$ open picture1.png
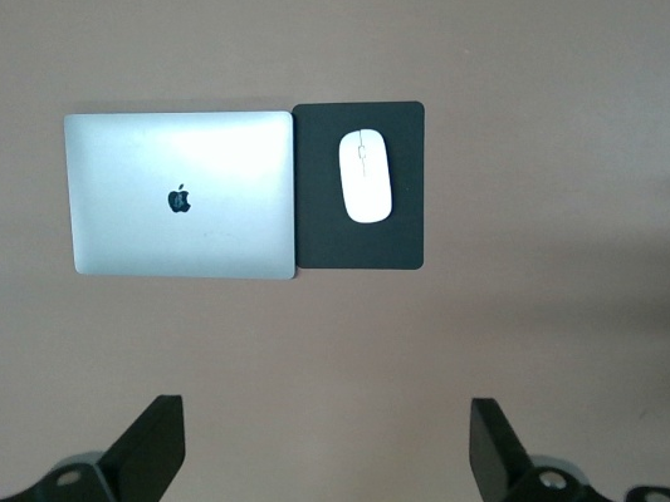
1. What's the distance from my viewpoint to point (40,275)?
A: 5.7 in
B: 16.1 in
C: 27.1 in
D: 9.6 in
C
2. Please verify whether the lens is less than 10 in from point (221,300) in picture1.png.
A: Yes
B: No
B
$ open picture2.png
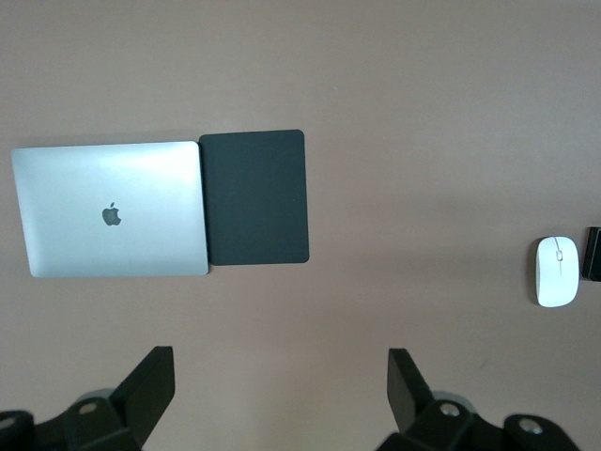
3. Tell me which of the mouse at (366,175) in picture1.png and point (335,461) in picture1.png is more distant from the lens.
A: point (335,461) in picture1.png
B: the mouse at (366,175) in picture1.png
A
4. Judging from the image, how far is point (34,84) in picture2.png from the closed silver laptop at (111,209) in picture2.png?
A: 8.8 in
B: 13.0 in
A
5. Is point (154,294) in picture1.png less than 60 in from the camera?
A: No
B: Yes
B
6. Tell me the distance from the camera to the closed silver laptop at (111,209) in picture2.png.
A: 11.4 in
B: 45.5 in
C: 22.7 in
C
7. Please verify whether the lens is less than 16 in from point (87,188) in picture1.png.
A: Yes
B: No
B
